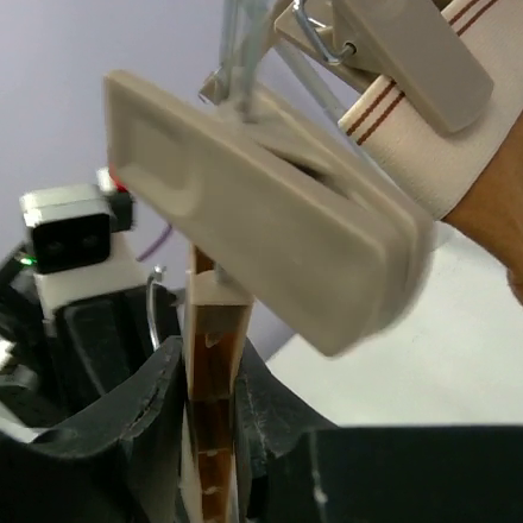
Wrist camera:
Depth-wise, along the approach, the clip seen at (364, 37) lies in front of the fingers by 30 mm.
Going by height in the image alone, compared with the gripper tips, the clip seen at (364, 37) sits higher.
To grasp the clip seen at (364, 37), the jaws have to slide right.
